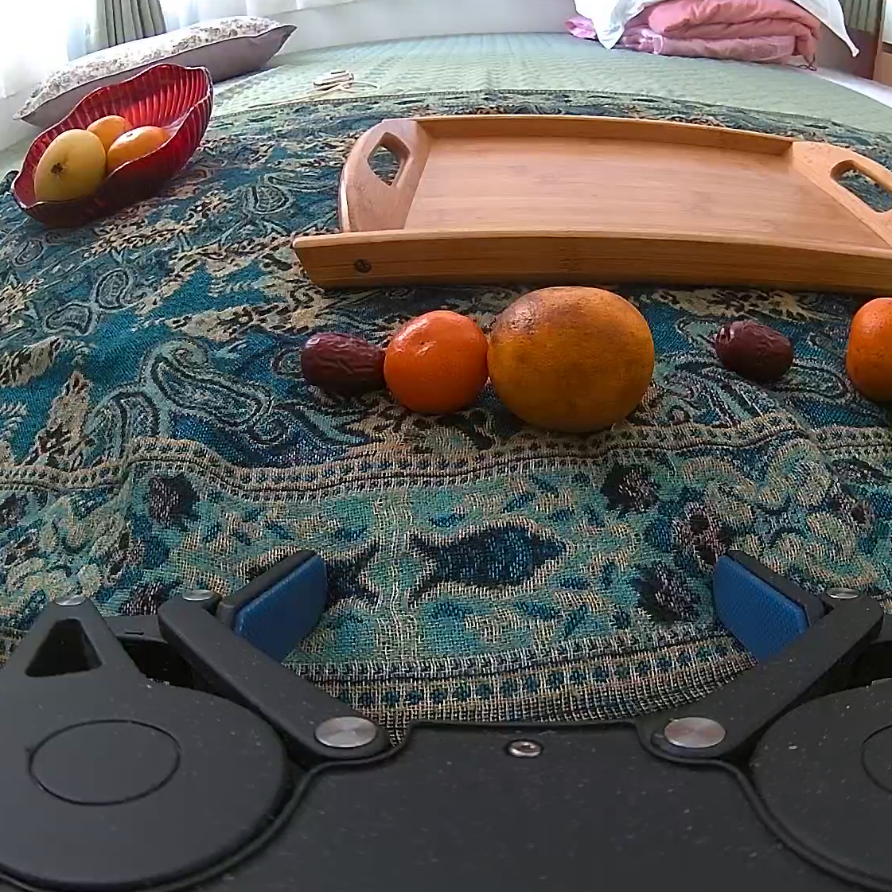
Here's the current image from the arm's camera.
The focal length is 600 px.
### I need the width of the red date at 341,361.
About 0.8 in.

### I need to know which is nearer the camera, the red bowl at 153,105 or the tangerine at 436,361.
the tangerine

### Is it the big orange at 571,360 or the empty wooden tray at 606,189 that's closer to the camera?
Going with the big orange.

